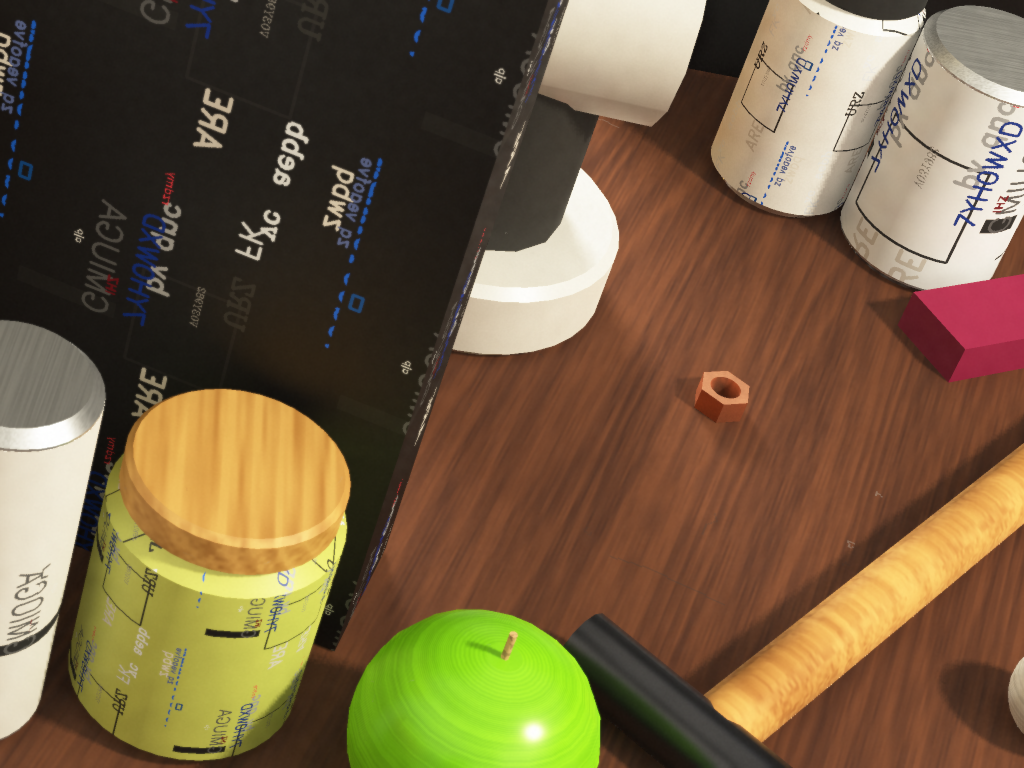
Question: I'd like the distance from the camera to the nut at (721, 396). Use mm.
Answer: 951 mm.

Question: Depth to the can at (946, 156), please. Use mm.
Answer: 1017 mm.

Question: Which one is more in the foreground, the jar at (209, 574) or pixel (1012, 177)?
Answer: The jar at (209, 574).

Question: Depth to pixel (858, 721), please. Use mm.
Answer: 848 mm.

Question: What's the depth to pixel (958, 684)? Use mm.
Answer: 877 mm.

